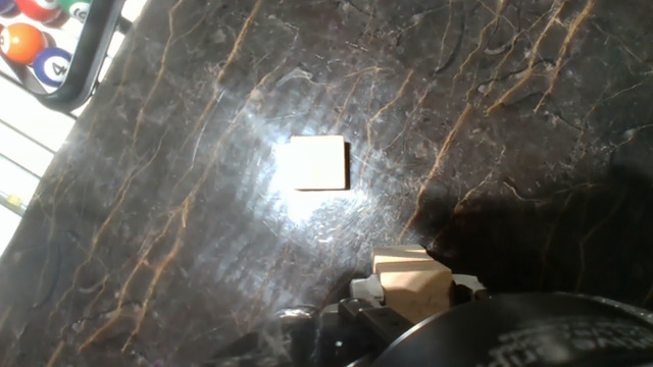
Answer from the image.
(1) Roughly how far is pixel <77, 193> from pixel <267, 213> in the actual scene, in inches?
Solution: The distance is about 4.9 in.
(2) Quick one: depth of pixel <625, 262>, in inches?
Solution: 11.0 in, roughly.
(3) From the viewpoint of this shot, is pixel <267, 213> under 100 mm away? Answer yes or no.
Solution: No.
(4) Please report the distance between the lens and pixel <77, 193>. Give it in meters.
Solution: Around 0.298 m.
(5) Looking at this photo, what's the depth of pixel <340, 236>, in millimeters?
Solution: 289 mm, roughly.
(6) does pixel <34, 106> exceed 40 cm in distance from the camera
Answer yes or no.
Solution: No.
